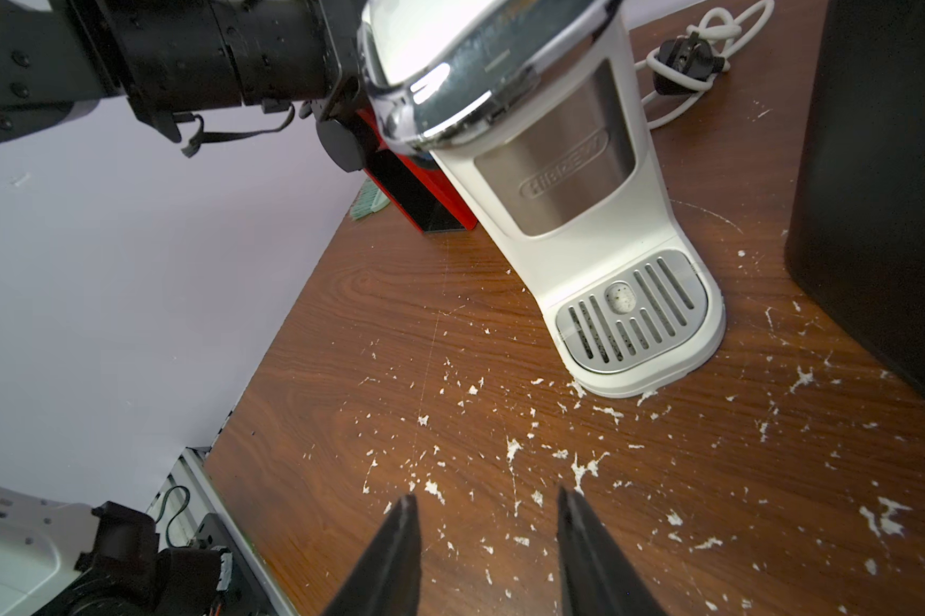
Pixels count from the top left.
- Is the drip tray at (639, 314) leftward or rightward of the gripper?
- right
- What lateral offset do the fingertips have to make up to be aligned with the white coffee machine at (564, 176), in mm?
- 45 mm right
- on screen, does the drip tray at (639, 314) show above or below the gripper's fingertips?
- above
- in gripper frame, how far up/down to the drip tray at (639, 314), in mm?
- 27 mm down
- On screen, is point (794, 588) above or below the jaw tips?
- below
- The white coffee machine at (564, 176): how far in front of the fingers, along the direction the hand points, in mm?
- approximately 131 mm
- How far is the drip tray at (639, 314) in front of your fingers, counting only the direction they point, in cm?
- approximately 16.4 cm
